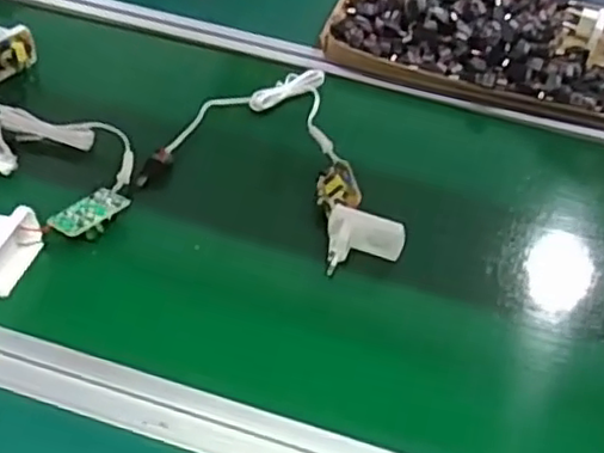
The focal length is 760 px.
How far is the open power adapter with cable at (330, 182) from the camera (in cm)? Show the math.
Endpoints: (157, 150), (396, 261)
Physical size ≈ 22.9 cm
Size in pixels = √((396 - 157)² + (261 - 150)²) = 264 px
Depth = focal length · physical size / size in pixels = 760 · 22.9 / 264 = 65.9 cm
